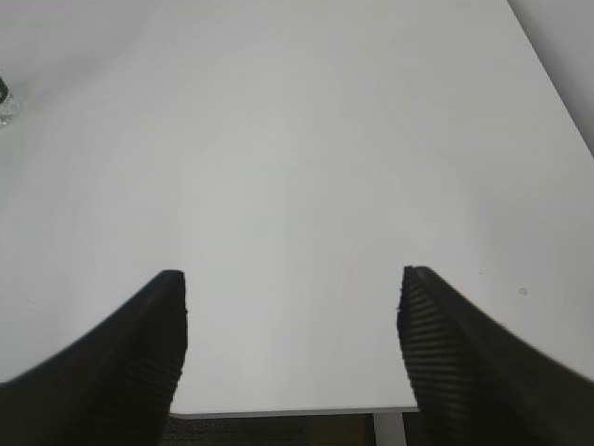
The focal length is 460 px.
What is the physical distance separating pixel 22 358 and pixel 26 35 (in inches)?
15.91

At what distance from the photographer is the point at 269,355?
0.352m

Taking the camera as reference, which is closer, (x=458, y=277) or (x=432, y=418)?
(x=432, y=418)

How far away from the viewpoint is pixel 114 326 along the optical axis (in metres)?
0.090

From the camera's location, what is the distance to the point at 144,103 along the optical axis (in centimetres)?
50.1

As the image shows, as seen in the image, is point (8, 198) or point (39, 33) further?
point (39, 33)

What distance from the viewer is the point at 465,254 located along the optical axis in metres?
0.400

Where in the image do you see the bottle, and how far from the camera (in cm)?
(3,102), 44.2 cm

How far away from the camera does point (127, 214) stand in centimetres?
42.0

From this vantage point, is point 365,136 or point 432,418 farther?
point 365,136

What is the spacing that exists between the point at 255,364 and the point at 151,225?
15.6cm

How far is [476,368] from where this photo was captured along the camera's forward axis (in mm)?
78

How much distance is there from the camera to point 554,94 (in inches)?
20.06

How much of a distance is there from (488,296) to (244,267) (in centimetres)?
20.1

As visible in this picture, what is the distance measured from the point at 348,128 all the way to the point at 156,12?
0.307 metres

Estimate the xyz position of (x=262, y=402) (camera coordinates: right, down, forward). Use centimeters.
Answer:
(-2.4, 12.7, 33.5)

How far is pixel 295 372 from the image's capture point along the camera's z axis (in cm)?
34.6

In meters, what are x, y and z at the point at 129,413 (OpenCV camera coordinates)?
(-0.030, 0.034, 0.084)
